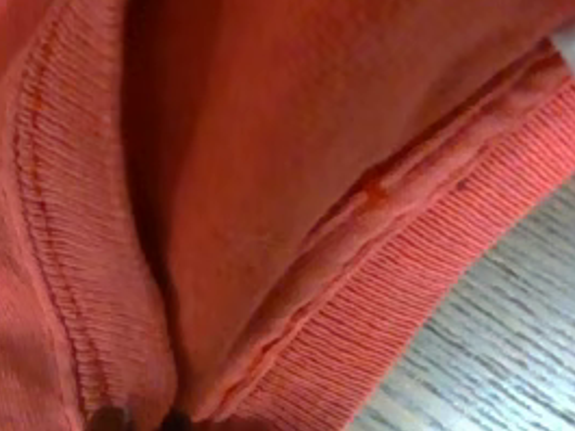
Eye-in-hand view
**What's the distance to the spot at x=320, y=358 from the camera position? (in cm)**
About 9.8cm from the camera.

**How far does the spot at x=87, y=115 lie from the point of view of this shot? (in cm)**
It's about 8.7cm away.

**Give me the depth of the spot at x=500, y=22. (in cm)**
Somewhere near 7.9cm.

**Between the spot at x=500, y=22 and the spot at x=14, y=351, how far is it? (in cm)**
Straight line: 7.4cm.

**Straight-line distance, the spot at x=298, y=343 to the spot at x=107, y=70? (in cm)**
Around 4.3cm, point to point.

**Distance of the spot at x=133, y=79 from the lens? (in cm)**
I'd say 9.4cm.

**Estimate depth: the spot at x=298, y=343. (in cm)**
Its depth is about 9.6cm.

**How far does the camera sit from the spot at x=107, y=70? (in cm)**
8.7cm, roughly.

